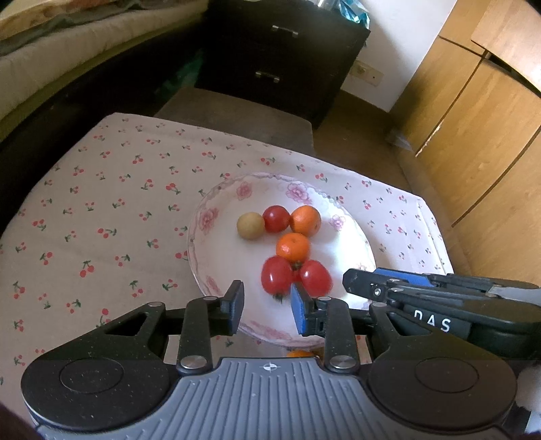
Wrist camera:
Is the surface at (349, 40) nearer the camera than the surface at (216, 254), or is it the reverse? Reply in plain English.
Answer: Pretty sure it's the surface at (216, 254).
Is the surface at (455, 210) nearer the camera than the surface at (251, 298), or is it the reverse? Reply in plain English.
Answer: Pretty sure it's the surface at (251, 298).
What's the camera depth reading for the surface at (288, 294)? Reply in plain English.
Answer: Depth: 226 mm.
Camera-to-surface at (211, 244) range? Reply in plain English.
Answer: Close to 222 mm.
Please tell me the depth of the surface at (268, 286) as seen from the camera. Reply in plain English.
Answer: 208 mm, roughly.
